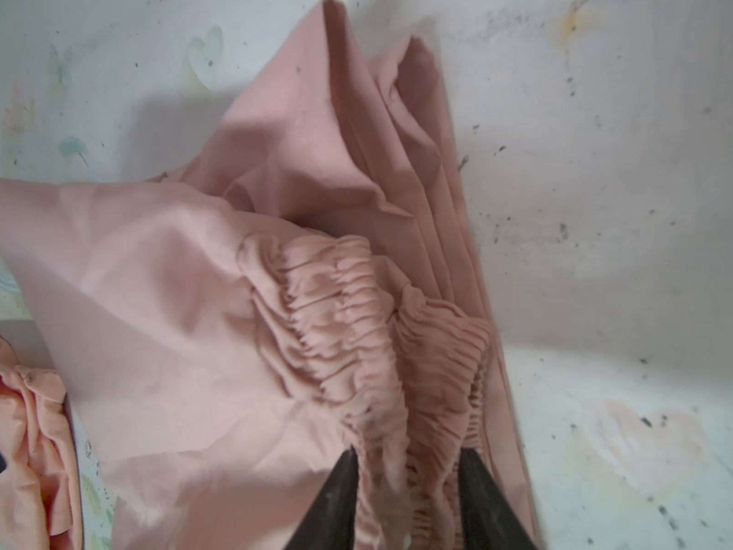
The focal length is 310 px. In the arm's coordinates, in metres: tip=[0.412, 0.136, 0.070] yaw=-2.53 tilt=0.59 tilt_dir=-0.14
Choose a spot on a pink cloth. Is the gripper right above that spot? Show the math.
Pink cloth: at (167, 310)
Going straight down, the gripper lands at: (411, 457)
Offset right in the image ≈ -0.079 m
Offset up in the image ≈ 0.044 m
Image right, in the arm's axes = (cos(yaw), sin(yaw)) = (cos(-2.53), sin(-2.53)) = (-0.819, -0.574)
Image up, in the arm's axes = (-sin(yaw), cos(yaw)) = (0.574, -0.819)
Move = offset right × image right + offset up × image up = -0.079 × (-0.819, -0.574) + 0.044 × (0.574, -0.819) = (0.090, 0.009) m
Target = tip + move = (0.412, 0.136) + (0.090, 0.009) = (0.502, 0.145) m
Distance to move = √(0.090² + 0.009²) = 0.090 m
Lined up (within 0.02 m)? 0.090 ≥ 0.02, so no
